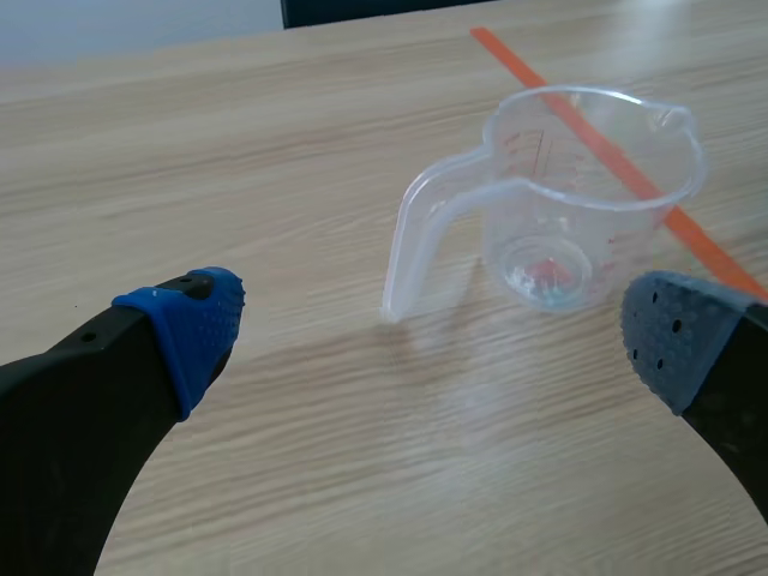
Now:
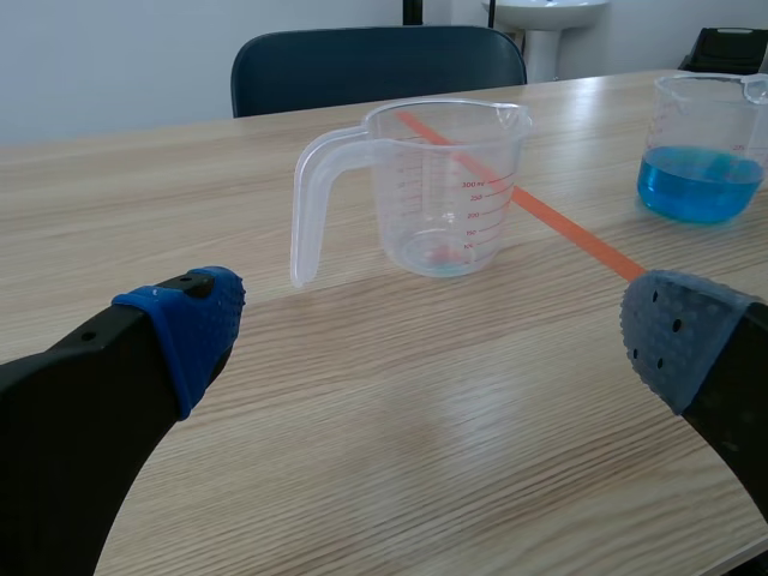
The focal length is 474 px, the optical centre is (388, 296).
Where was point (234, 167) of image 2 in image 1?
[296, 114]
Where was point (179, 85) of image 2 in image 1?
out of view
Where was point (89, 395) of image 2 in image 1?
on the gripper
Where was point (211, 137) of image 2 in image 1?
[265, 62]
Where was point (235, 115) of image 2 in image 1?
[286, 23]
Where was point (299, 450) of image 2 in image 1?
[410, 552]
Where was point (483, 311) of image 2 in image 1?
[600, 363]
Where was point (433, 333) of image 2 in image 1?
[545, 392]
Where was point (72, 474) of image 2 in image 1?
on the gripper
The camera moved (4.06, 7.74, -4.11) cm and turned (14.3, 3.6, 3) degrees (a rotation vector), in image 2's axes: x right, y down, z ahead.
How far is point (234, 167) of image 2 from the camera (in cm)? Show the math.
In image 1: (296, 114)
Lens distortion: small
Without the rotation = (296, 114) rotated by (-14.3, -3.6, -3) degrees = (265, 244)
Disparity in y = 244 − 167 = 77 px
Pixels from centre = 244 − 296 = -52 px
Depth = (focal length × move down − pixels from centre × move ahead) ÷ disparity = (474 × 7.74 − (-52) × (-4.11)) ÷ 77 = (3668.76 − 213.72) ÷ 77 = 3455.04 ÷ 77 = 44.9 cm
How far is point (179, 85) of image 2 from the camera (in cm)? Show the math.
In image 1: out of view, so can't triangulate
Estimated depth ≈ 155.1 cm
